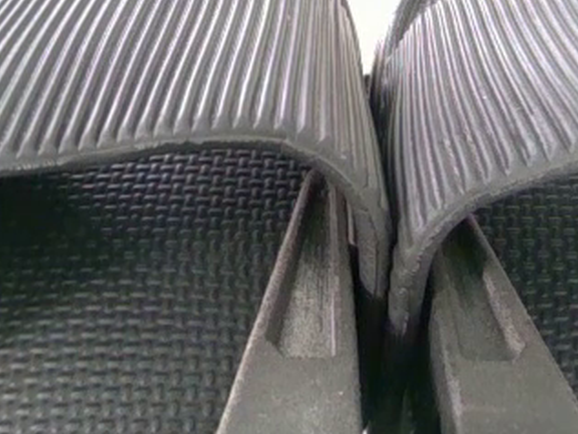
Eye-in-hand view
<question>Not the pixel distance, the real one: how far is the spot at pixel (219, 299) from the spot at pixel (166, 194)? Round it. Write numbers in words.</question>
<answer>One inch.</answer>
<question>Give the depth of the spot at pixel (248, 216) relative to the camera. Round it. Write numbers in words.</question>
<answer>Four inches.</answer>
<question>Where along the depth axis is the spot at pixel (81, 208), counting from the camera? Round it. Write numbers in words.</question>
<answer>Five inches.</answer>
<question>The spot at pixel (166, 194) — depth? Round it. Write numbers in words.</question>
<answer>Five inches.</answer>
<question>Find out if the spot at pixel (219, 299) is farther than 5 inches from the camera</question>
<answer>No.</answer>
